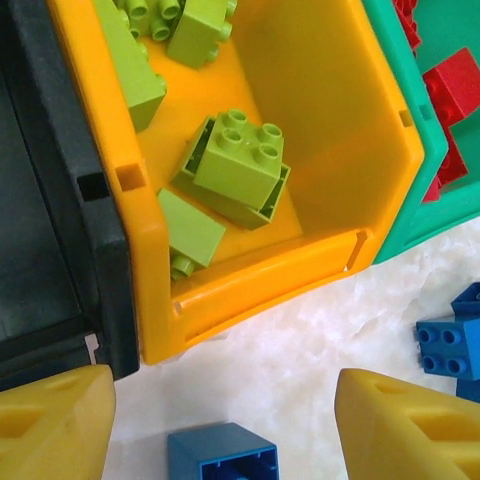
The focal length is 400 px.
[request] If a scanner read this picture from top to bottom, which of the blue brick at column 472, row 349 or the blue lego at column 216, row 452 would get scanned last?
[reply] The blue lego.
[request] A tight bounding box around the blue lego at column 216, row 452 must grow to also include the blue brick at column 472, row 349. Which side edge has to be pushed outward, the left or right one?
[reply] Right.
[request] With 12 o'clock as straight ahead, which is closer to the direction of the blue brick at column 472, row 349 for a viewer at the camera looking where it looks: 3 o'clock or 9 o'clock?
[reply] 3 o'clock.
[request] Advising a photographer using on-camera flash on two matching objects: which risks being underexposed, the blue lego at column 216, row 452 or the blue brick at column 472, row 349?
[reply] The blue brick.
